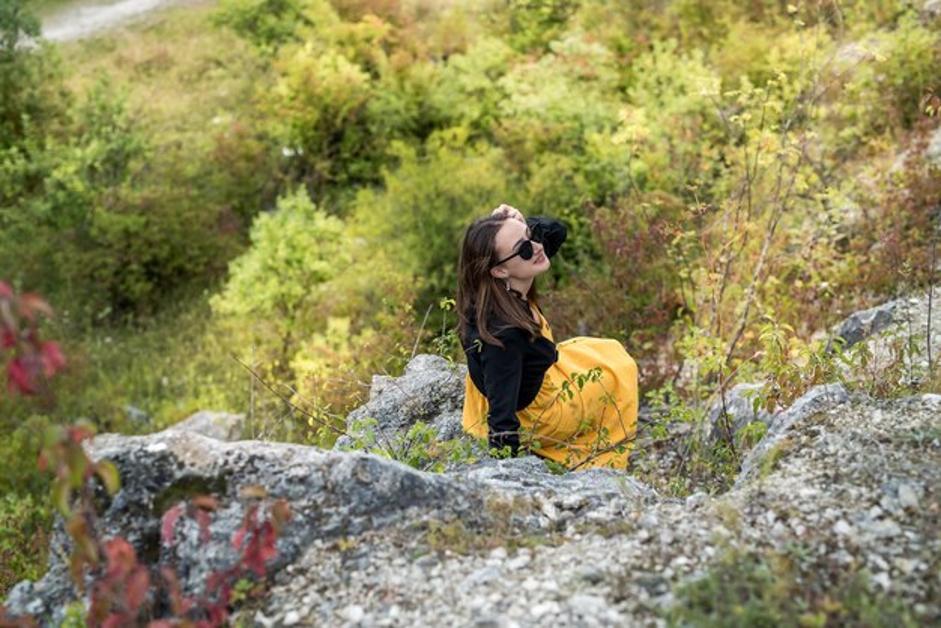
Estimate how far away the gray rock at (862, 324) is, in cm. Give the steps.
Opposite edges: (834, 339), (897, 304)
Actual span ≈ 42.1 cm
Span in the image = √((897 − 834)² + (339 − 304)²) = 72 px
Focal length ≈ 870 px
Distance from the camera = focal length × actual span ÷ span in the image = 870 × 42.1 ÷ 72 = 508.7 cm
